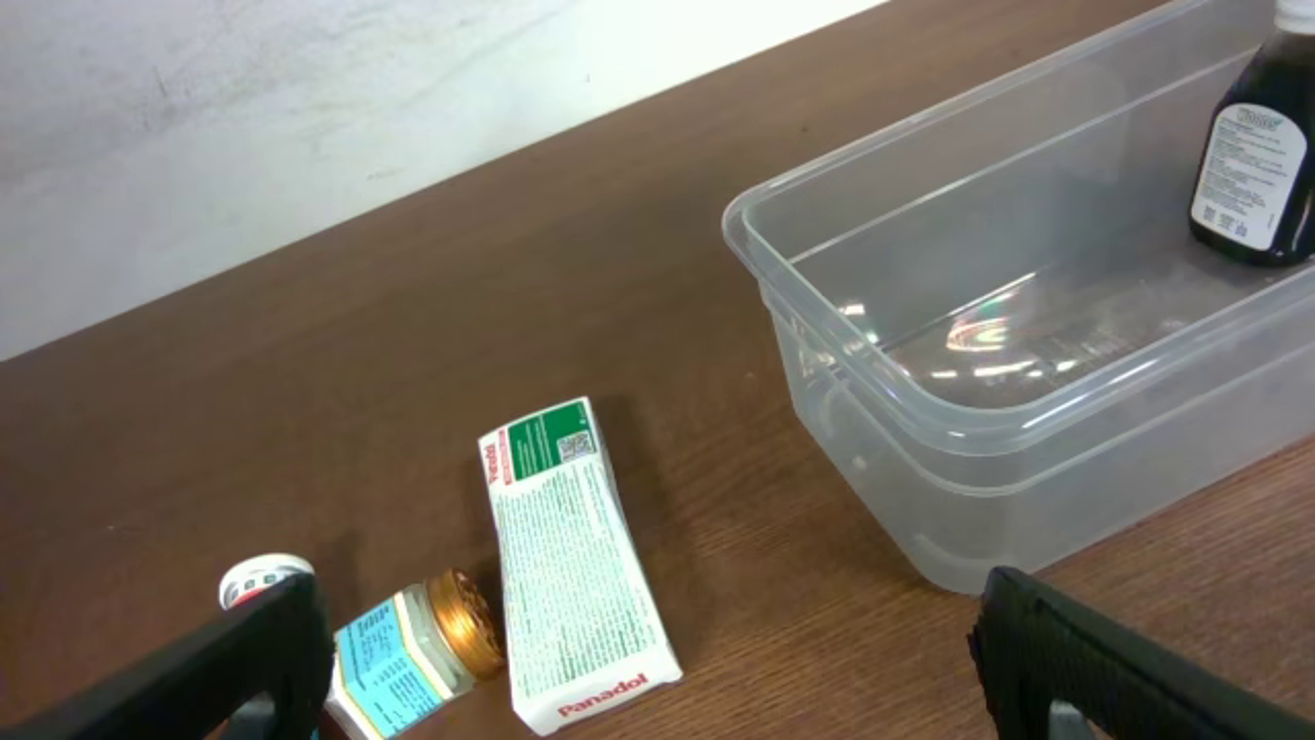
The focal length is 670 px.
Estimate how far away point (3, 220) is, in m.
0.488
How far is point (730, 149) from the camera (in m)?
0.475
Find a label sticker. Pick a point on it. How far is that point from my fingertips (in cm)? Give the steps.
Where the fingertips would meet: at (654, 607), depth ≈ 9.5 cm
Label sticker: at (1258, 140), depth ≈ 24.7 cm
Forward = object depth − fingertip depth = 24.7 − 9.5 = 15.2 cm
Right of the fingertips ≈ 22.5 cm
Down from the fingertips ≈ -12.0 cm
Straight-line distance = √(forward² + right² + down²) = √(15.2² + 22.5² + (-12.0)²) = 29.7 cm
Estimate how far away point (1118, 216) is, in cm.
30.0
